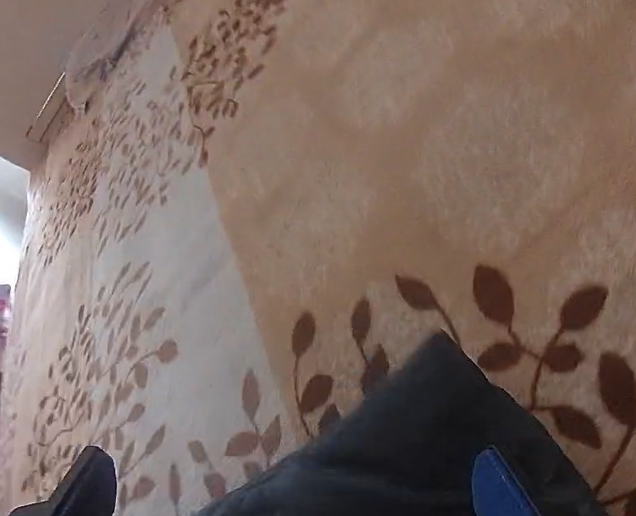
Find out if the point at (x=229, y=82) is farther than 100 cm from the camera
No

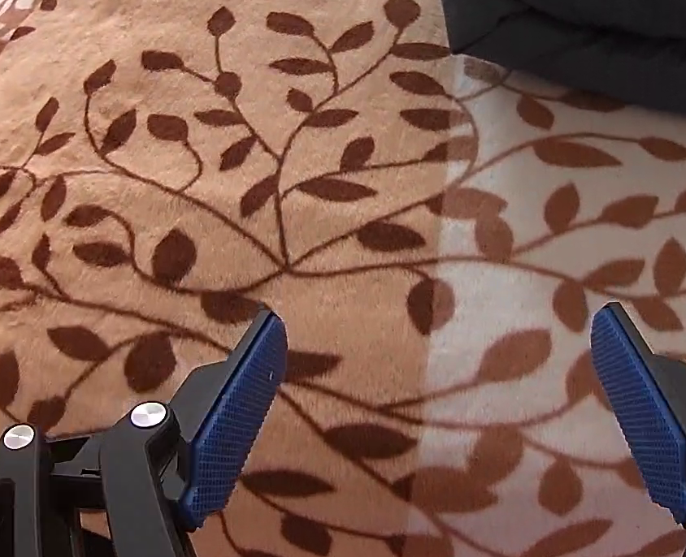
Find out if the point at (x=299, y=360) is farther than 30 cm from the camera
No

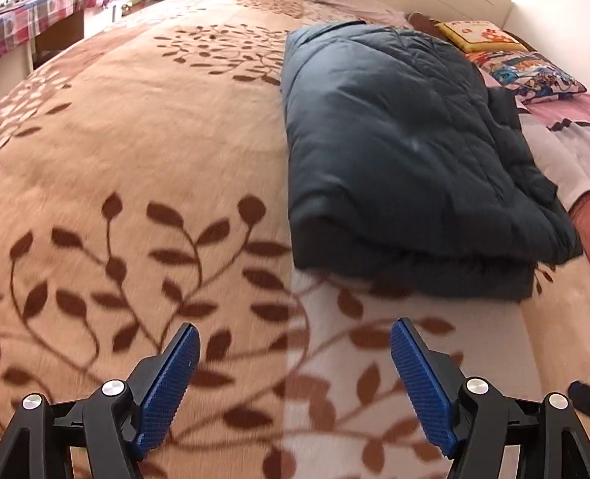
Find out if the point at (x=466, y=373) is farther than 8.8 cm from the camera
Yes

